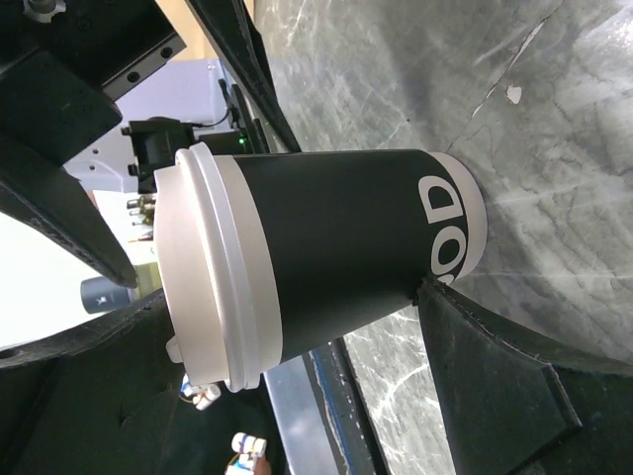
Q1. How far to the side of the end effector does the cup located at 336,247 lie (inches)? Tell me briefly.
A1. My estimate is 0.4 in right.

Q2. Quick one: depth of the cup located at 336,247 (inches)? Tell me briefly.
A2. Estimated at 4.7 in.

